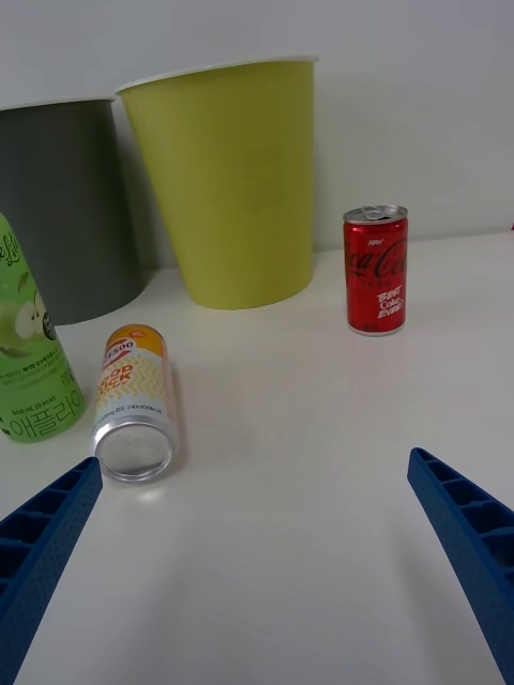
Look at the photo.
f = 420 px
To slide the green plastic bottle at (38,389) away from the orange-yellow can at (136,420), which way should I push it, left or right, from the camera's view? Format: JSON
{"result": "left"}

Discarding the one that sits lower in the picture, which of the red can at (375,248) or the green plastic bottle at (38,389) is kept? Format: JSON
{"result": "the red can"}

If one person said the green plastic bottle at (38,389) is left of the orange-yellow can at (136,420) and another said the orange-yellow can at (136,420) is left of the green plastic bottle at (38,389), which claim would be wrong, the first claim or the second claim? Format: JSON
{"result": "the second claim"}

Using screen coordinates where y increases downward, is the dy needed to move a cursor from the orange-yellow can at (136,420) to the red can at (375,248) positive or negative? Format: JSON
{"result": "negative"}

